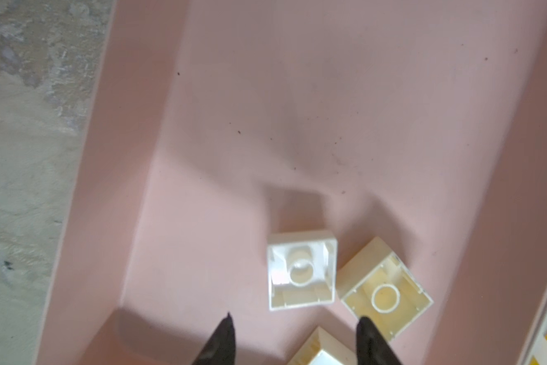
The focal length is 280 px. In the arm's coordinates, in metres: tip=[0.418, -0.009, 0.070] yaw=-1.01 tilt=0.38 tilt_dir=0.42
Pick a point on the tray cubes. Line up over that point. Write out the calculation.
Tray cubes: pixel (300, 274)
Going straight down, the gripper lands at: (287, 273)
Error right in the image: about 0.007 m
Error up in the image: about -0.001 m
Image right, in the arm's axes = (cos(yaw), sin(yaw)) = (cos(-1.01), sin(-1.01)) = (0.532, -0.847)
Image up, in the arm's axes = (-sin(yaw), cos(yaw)) = (0.847, 0.532)
Move = error right * image right + error up * image up = 0.007 * (0.532, -0.847) + (-0.001) * (0.847, 0.532) = (0.003, -0.006) m
New position = tip + move = (0.418, -0.009) + (0.003, -0.006) = (0.421, -0.015) m
Distance to move = sqrt(0.003^2 + (-0.006)^2) = 0.007 m
Already lined up (within 0.02 m)? 0.007 < 0.02, so yes
